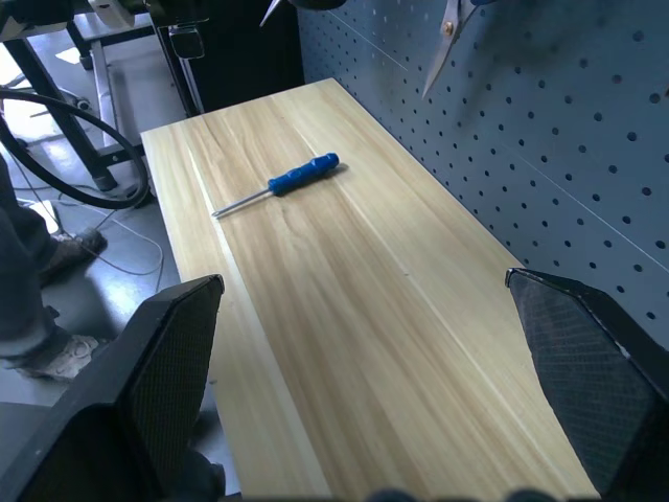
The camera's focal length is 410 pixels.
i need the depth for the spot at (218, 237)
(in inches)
Roughly 16.7 in.
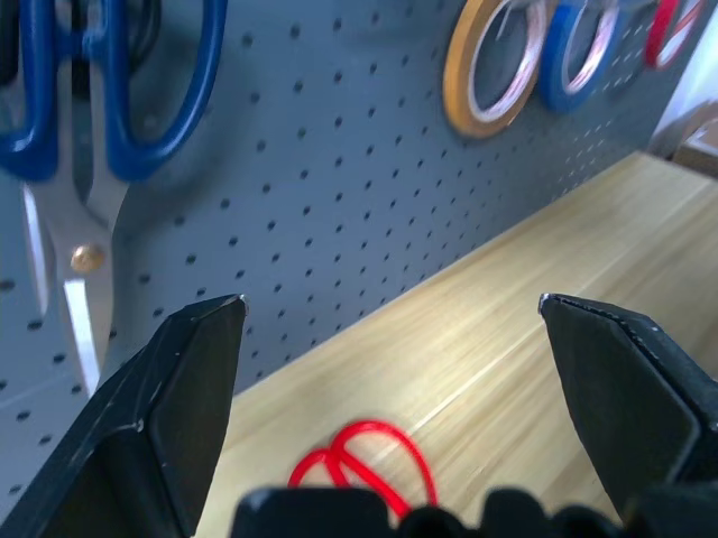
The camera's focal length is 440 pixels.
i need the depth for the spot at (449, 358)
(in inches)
Roughly 13.6 in.
